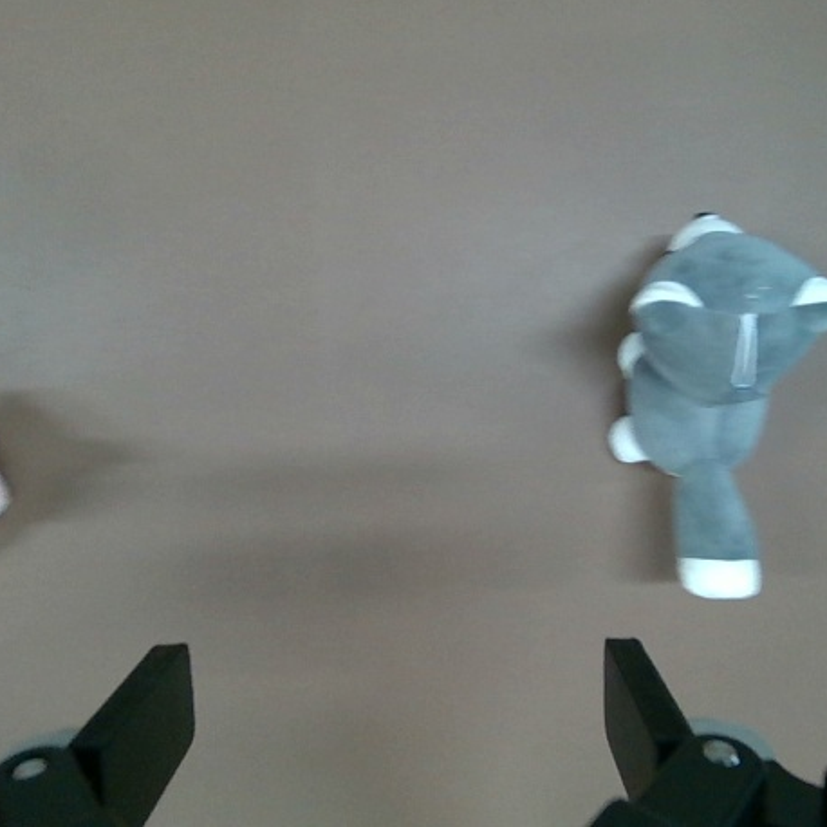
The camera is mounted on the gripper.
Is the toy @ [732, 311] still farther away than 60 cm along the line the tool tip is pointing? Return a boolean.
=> False
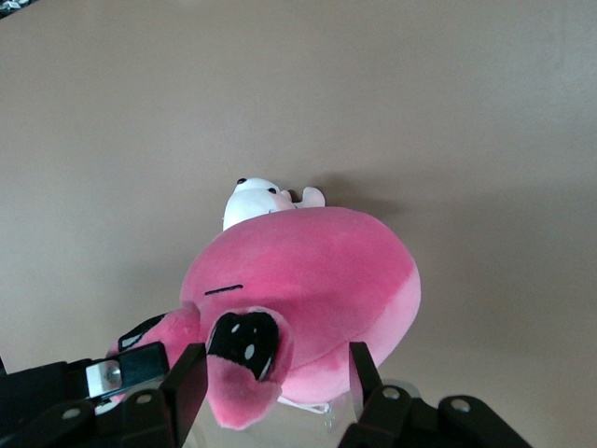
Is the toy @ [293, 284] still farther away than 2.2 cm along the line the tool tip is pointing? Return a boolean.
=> True
